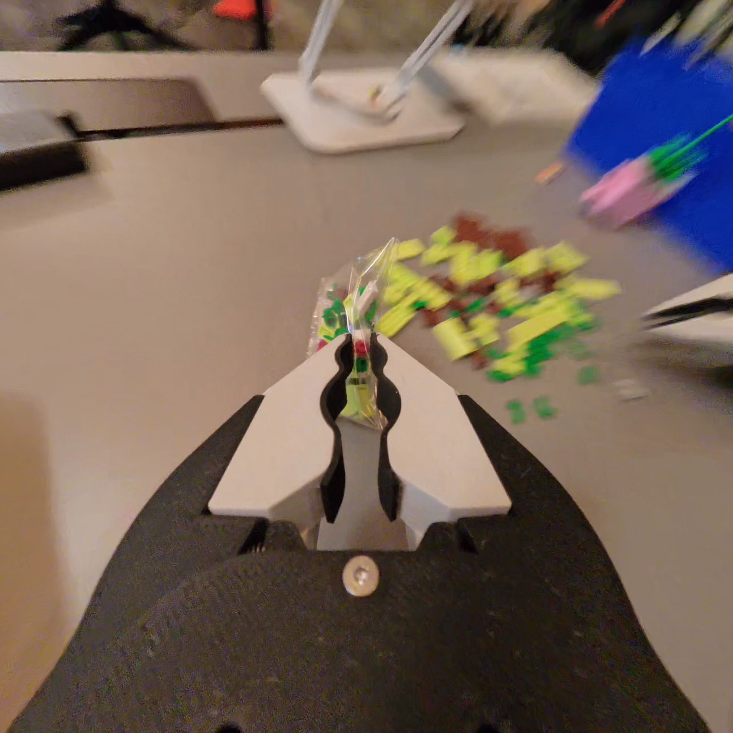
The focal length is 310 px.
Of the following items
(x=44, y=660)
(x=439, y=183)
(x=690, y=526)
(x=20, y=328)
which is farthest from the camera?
(x=439, y=183)

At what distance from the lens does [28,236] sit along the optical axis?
0.224m

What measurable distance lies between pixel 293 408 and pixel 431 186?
34.9 cm

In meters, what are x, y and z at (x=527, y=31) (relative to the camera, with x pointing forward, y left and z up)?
(2.889, -1.508, 3.151)

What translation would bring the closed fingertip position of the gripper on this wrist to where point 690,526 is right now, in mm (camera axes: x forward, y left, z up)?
(60, -223, -125)

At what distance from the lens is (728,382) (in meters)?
0.286

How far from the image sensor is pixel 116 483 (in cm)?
16.2

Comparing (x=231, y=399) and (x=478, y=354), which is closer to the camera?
(x=231, y=399)

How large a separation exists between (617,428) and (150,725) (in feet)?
0.984

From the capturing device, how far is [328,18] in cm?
29.0

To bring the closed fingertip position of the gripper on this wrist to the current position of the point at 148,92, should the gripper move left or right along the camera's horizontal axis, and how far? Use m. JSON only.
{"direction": "left", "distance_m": 0.238}

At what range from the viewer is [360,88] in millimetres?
405

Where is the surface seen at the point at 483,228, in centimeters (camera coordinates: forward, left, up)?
(32.6, -12.4, 14.6)

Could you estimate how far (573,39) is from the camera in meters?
1.585

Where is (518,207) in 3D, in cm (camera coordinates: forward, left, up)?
(35.9, -17.7, 18.6)

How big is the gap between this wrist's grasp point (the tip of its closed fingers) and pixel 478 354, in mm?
127

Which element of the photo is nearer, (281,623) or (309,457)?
(281,623)

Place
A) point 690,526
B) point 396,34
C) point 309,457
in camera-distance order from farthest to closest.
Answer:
point 396,34
point 690,526
point 309,457

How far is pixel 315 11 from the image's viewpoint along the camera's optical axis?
2379 millimetres

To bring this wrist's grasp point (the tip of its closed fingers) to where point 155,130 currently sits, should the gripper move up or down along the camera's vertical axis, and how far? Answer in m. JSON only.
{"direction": "up", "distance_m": 0.227}

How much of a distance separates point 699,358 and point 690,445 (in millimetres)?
104

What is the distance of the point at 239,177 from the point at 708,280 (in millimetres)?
532

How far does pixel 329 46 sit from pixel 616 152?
2635mm

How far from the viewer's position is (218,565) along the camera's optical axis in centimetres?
5.2

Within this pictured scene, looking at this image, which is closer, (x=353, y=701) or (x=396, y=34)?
(x=353, y=701)

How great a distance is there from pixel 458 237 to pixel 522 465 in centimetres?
28.6

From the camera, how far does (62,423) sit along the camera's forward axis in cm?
17.0
